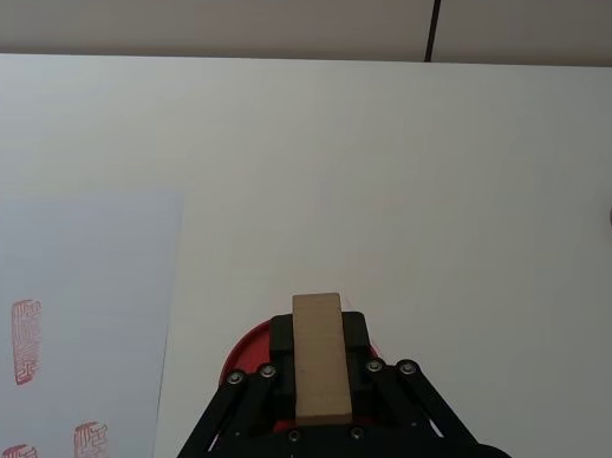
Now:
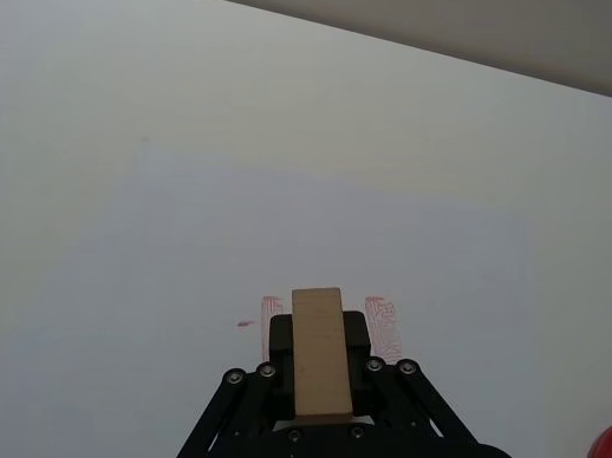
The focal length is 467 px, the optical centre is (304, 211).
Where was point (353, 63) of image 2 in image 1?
[27, 88]
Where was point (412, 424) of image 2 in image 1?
on the gripper
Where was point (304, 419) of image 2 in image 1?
on the gripper
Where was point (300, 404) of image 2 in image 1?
moved
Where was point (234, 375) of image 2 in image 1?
on the gripper
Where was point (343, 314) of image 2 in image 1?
on the gripper
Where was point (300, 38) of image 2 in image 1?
out of view
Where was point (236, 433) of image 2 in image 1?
on the gripper
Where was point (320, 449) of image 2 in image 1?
on the gripper
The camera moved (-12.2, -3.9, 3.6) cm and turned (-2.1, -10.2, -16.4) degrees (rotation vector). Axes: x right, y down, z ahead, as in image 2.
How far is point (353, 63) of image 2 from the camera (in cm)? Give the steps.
In image 1: (27, 88)
Lens distortion: small
Corrected for the turn = (27, 88) rotated by (2.1, 10.2, 16.4) degrees = (170, 22)
Shift in x = 170 - 353 = -183 px
Pixels from centre = 170 - 304 = -134 px
Depth = (focal length × move right - pixels from centre × move ahead) / shift = (467 × (-12.2) - (-134) × 3.6) / (-183) = (-5697.4 - (-482.4)) / (-183) = -5215 / (-183) = 28.5 cm
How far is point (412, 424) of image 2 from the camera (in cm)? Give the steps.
In image 1: it moves with the camera, so can't triangulate
Depth by eye ≈ 12.8 cm
